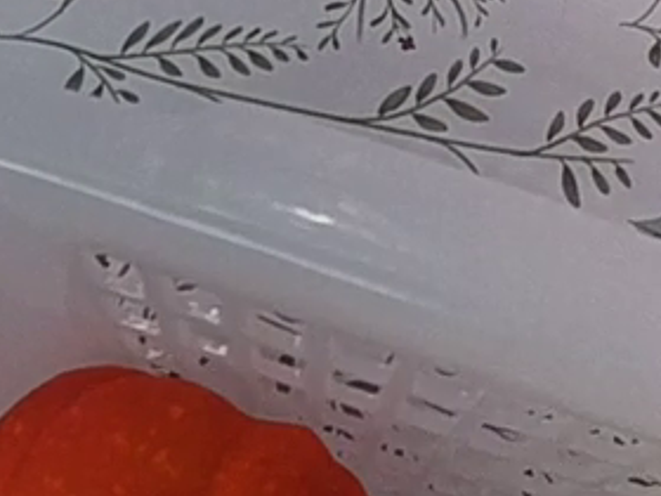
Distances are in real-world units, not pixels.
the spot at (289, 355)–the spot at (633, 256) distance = 4.4 centimetres
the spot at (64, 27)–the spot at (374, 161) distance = 15.1 centimetres
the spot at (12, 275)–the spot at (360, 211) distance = 4.9 centimetres
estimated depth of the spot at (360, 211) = 8.0 centimetres
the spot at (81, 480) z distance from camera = 9.4 centimetres
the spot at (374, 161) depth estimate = 8.1 centimetres
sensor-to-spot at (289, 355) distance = 9.9 centimetres
